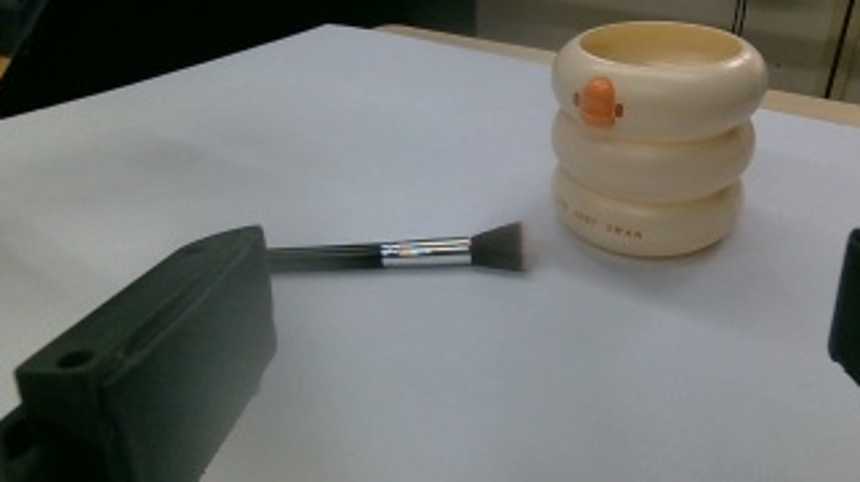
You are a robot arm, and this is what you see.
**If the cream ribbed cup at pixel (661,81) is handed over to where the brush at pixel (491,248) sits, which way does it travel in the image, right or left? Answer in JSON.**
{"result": "left"}

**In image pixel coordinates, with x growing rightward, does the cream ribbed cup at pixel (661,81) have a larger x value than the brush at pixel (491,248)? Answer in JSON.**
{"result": "yes"}

